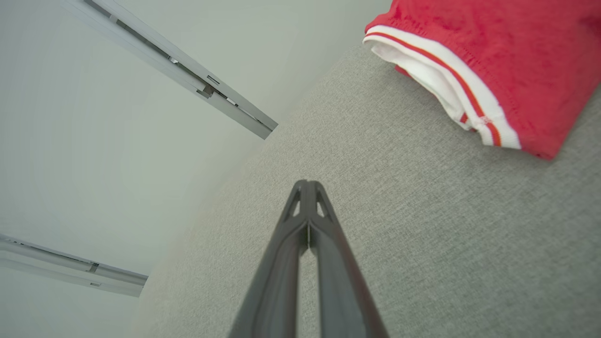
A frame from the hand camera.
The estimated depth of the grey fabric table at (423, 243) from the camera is 14 centimeters.
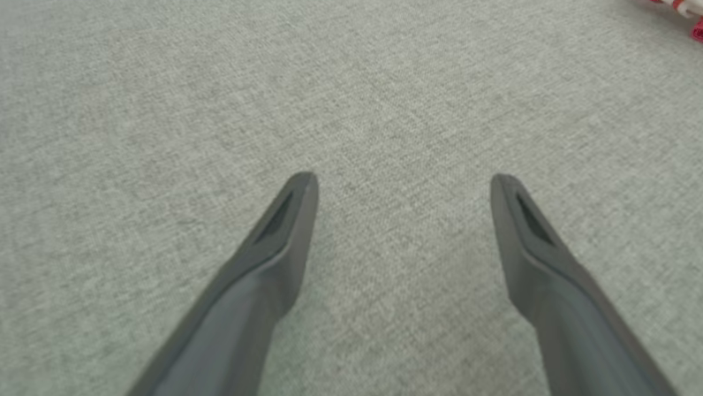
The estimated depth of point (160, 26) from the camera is 18 centimeters.
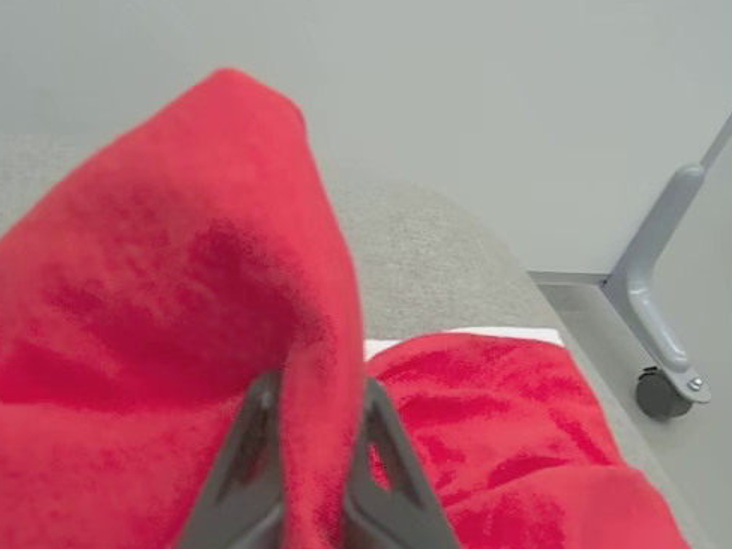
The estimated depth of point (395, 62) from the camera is 67 centimeters.
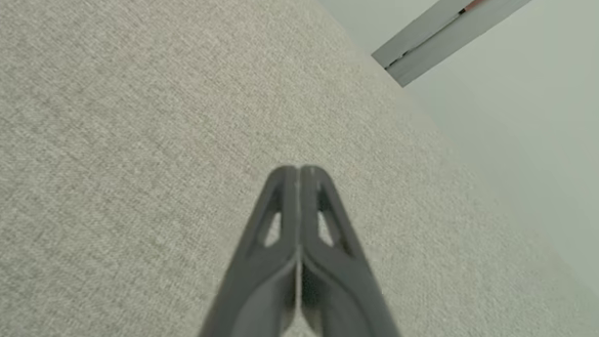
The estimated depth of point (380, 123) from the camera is 35 centimeters.
